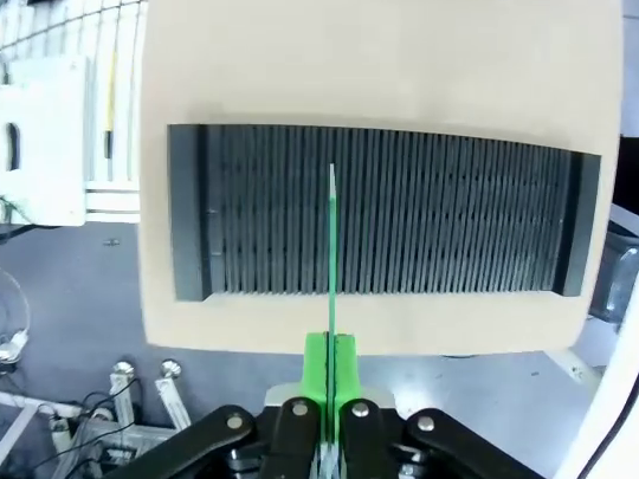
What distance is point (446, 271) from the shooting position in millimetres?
463

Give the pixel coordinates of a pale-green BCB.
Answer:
[331, 244]

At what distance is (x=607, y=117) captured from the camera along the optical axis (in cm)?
45.5

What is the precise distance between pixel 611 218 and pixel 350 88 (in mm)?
1588

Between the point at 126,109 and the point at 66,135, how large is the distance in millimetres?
95

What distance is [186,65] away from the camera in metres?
0.401

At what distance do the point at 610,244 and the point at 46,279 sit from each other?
198.0cm

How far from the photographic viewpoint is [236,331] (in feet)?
1.574

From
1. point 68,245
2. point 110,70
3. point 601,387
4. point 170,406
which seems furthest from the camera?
point 170,406

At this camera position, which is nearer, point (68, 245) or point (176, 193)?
point (176, 193)

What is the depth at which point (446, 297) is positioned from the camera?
1.614 feet

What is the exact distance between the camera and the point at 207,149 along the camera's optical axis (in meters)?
0.403

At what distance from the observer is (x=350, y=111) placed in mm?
430

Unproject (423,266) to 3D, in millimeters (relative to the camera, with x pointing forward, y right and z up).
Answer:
(459, 115, -30)

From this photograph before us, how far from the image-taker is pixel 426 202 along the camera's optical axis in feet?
1.444

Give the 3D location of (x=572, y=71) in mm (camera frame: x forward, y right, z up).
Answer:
(436, 317, 212)

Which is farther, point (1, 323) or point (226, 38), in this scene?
point (1, 323)

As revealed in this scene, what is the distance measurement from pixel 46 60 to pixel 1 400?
5.584ft

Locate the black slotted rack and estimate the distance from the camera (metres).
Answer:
(381, 212), 0.440 metres
